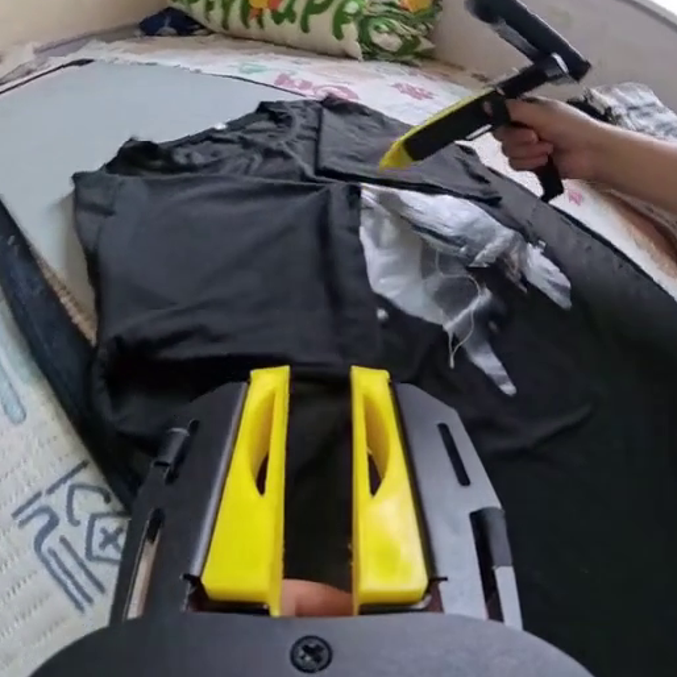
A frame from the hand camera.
Q1. The spot at pixel (x=344, y=173) further away than the spot at pixel (x=229, y=84)?
A1. No

Q2. Guess how far the spot at pixel (x=200, y=306) is from the lens. [millimetres] Answer in a sentence.
A2. Its depth is about 289 mm.

Q3. i need the depth for the spot at pixel (x=472, y=191)
[millimetres] Answer in a sentence.
A3. The spot at pixel (x=472, y=191) sits about 499 mm away.

